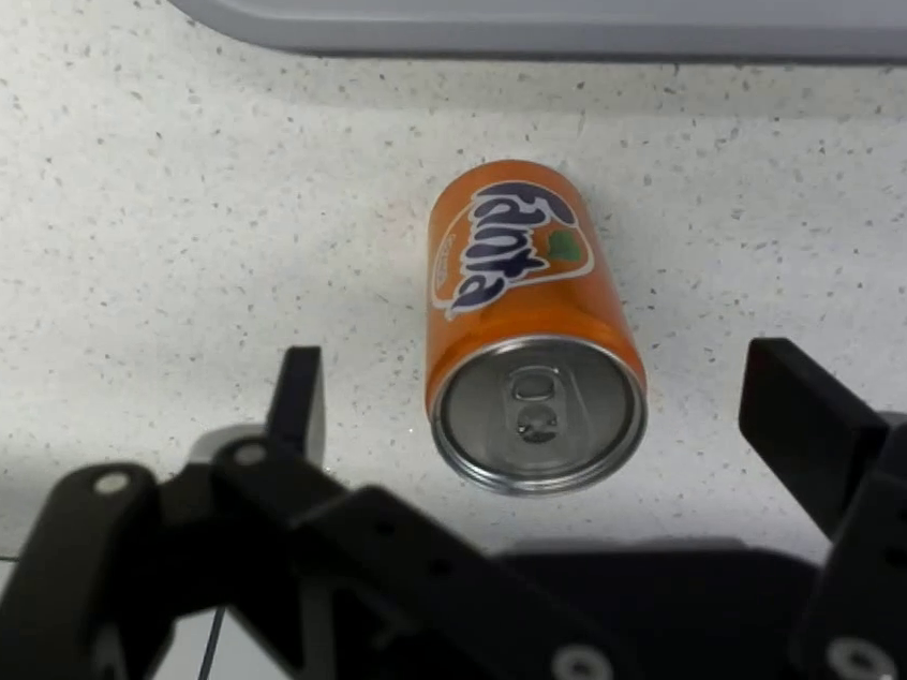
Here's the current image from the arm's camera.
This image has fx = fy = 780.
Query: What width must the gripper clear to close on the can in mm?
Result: 51
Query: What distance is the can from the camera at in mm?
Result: 189
